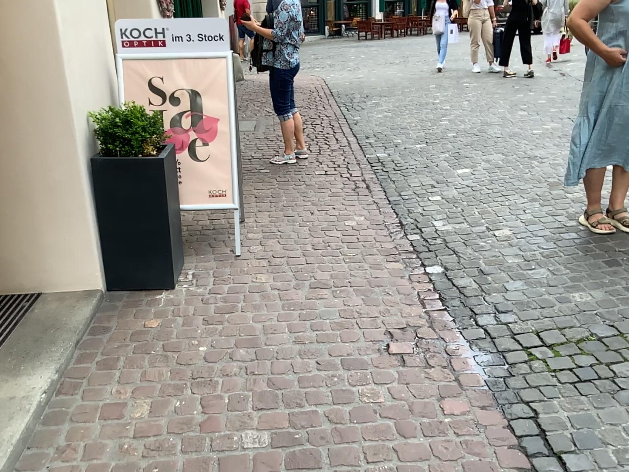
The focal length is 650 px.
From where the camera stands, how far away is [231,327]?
2.97m

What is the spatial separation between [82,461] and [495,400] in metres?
1.47

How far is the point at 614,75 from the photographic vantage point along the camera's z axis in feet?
11.4

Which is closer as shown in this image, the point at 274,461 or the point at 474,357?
the point at 274,461

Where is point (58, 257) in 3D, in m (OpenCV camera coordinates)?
(-1.28, 0.11, 3.21)

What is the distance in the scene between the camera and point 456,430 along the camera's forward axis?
7.39 feet

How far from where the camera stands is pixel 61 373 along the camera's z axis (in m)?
2.59

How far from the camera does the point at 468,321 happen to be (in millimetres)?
2994

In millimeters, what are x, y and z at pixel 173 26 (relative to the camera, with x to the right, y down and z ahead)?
(-817, -1216, 3749)

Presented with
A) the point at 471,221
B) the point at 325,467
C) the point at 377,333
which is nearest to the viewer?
the point at 325,467

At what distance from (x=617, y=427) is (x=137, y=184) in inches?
91.0

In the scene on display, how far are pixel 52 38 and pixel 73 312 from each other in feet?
4.12

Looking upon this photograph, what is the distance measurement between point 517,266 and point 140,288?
200 cm

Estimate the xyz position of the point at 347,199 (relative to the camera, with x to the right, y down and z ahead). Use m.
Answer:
(0.24, -0.27, 4.83)

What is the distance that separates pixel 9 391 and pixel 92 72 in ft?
5.49

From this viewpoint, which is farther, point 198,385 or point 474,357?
point 474,357

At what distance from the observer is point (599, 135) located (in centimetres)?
360

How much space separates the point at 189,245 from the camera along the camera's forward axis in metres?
4.00

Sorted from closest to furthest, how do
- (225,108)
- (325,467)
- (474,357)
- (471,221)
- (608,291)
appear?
(325,467)
(474,357)
(608,291)
(225,108)
(471,221)

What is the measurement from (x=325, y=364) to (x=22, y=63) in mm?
1898

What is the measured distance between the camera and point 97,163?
10.4 feet

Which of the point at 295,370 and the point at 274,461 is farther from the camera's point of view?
the point at 295,370

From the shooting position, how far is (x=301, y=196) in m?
4.91
